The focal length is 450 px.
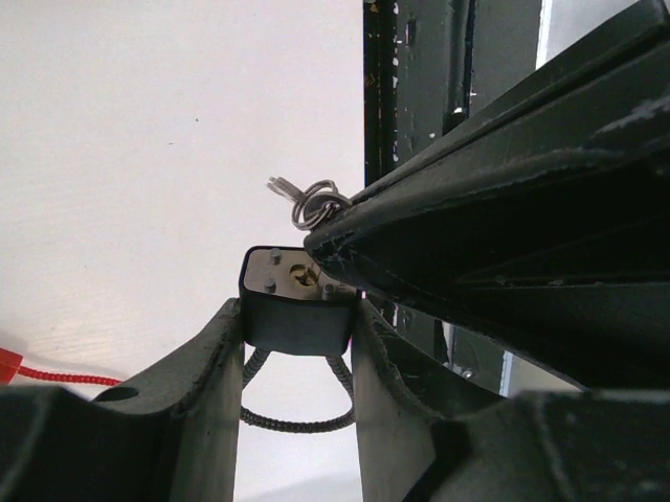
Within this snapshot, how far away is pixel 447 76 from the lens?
33.1cm

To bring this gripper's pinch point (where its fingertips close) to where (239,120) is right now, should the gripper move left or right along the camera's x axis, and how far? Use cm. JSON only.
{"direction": "left", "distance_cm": 5.2}

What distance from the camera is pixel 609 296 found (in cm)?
7.7

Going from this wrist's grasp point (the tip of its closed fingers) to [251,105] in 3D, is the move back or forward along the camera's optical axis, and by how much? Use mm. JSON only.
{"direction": "forward", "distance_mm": 145}

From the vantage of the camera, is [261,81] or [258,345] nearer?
[258,345]

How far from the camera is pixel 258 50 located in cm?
28.4

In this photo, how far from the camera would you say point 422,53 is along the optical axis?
1.047 feet

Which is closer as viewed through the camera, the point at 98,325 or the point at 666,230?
the point at 666,230

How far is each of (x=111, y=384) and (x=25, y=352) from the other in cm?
6.2

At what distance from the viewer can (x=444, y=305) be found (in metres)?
0.10

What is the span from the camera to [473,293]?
0.306 feet

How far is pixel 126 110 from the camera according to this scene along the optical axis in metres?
0.27

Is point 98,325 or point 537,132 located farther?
point 98,325

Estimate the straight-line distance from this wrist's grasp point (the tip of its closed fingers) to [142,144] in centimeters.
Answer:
19.0

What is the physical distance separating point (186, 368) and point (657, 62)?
0.09m

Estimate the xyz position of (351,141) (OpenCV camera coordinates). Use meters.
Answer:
(0.011, -0.079, 0.326)

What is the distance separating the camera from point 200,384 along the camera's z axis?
3.04 inches

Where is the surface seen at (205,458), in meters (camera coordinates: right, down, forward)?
(-0.022, 0.035, 0.075)

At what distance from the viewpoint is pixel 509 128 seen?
76mm

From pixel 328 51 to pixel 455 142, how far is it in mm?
239

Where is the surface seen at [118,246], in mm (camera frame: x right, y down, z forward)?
(-145, -3, 293)

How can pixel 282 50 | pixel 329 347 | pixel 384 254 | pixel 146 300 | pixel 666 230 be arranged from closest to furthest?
1. pixel 666 230
2. pixel 384 254
3. pixel 329 347
4. pixel 282 50
5. pixel 146 300

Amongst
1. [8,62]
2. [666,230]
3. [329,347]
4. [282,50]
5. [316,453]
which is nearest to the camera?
[666,230]

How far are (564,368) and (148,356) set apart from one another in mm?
303

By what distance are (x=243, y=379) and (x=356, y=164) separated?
9.42 inches

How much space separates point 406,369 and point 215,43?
255 mm

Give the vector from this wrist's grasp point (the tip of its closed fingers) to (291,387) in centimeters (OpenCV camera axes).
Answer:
(-2.6, 9.8, 23.1)
